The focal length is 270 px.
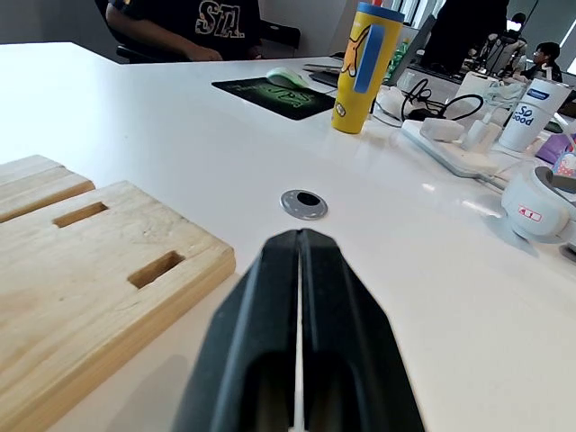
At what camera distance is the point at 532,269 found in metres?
0.319

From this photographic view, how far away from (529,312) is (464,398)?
140 mm

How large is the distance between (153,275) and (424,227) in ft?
1.004

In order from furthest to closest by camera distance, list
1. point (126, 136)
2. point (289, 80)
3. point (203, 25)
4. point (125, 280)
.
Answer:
1. point (203, 25)
2. point (289, 80)
3. point (126, 136)
4. point (125, 280)

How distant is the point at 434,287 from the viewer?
264mm

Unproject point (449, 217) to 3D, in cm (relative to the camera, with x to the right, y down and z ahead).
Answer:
(21.6, -1.5, 38.0)

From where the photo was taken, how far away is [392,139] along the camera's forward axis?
593 millimetres

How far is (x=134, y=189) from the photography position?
9.58 inches

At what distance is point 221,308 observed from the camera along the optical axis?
70 mm

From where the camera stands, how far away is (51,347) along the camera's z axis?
0.444 feet

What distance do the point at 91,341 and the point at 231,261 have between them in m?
0.098

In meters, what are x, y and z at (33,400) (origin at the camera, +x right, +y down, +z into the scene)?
(-0.115, 0.076, 0.118)

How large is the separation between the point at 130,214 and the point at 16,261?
7.3cm

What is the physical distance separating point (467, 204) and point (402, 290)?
0.254 meters

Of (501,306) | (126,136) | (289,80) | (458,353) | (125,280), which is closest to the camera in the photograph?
(125,280)

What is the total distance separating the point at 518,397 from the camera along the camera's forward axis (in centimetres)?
19.2

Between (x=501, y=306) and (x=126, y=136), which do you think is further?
(x=126, y=136)

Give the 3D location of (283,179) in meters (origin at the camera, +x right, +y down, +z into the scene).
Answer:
(-0.014, -0.065, 0.365)

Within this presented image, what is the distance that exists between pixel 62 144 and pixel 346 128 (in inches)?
18.36

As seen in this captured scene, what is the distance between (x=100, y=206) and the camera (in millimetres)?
224

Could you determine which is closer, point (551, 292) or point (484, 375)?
point (484, 375)

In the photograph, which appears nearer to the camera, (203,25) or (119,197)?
(119,197)

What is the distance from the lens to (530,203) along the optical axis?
0.343 metres
